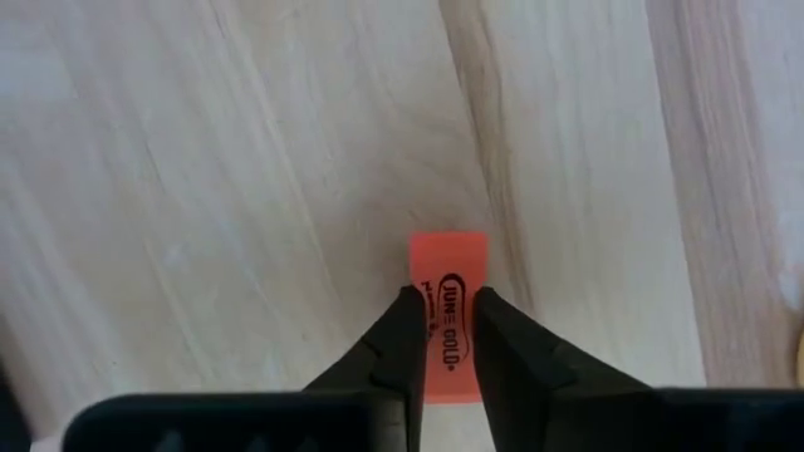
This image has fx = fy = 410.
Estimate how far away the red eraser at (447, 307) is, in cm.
10.8
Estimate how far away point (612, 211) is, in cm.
10.1
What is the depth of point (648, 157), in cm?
9.8
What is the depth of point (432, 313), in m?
0.102
